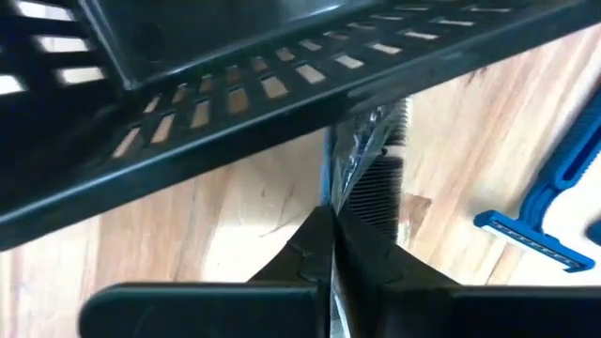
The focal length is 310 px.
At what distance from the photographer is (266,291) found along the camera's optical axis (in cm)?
3.5

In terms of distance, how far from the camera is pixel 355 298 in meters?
0.074

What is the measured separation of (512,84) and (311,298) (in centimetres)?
13.2

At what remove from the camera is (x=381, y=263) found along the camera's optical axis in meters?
0.066

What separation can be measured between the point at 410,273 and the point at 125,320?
5.0 cm

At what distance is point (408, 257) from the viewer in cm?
6.9

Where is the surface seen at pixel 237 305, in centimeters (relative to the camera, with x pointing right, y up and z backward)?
(-0.8, -1.5, -3.5)

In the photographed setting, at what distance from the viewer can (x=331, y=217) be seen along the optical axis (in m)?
0.094

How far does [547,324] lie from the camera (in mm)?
36

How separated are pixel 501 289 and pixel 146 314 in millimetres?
42

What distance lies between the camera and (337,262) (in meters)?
0.089

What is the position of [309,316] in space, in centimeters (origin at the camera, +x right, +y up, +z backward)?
(0.1, -1.7, -3.5)

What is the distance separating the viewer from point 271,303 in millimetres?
35
